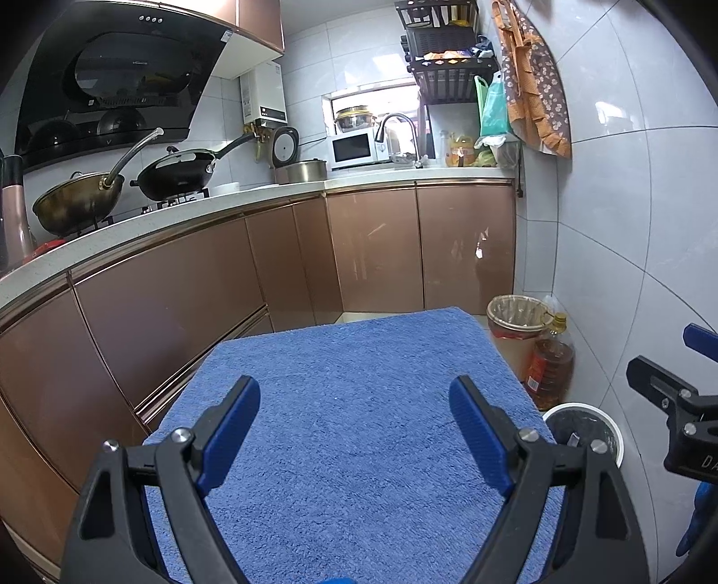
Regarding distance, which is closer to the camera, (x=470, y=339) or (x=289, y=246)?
(x=470, y=339)

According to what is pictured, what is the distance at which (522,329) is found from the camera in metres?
0.81

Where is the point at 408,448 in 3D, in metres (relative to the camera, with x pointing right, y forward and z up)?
(0.063, 0.298, -0.177)

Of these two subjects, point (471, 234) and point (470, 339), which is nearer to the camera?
point (470, 339)

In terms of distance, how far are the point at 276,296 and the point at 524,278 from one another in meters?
0.99

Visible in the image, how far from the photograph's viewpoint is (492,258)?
1.17 metres

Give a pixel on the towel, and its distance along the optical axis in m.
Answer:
(350, 404), 0.384 m

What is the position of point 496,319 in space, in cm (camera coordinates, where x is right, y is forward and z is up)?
(50.2, 89.1, -5.9)

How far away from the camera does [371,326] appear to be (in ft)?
1.90

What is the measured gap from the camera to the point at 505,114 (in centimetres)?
69.8

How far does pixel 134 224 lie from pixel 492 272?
1359mm

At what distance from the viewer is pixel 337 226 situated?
4.400 ft

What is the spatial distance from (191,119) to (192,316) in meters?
1.02

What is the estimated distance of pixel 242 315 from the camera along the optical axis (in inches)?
31.45

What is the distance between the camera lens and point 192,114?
0.91 metres

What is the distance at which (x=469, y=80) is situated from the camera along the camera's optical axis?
94.4 centimetres

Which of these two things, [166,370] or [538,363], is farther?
[538,363]

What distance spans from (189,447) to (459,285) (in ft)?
4.38
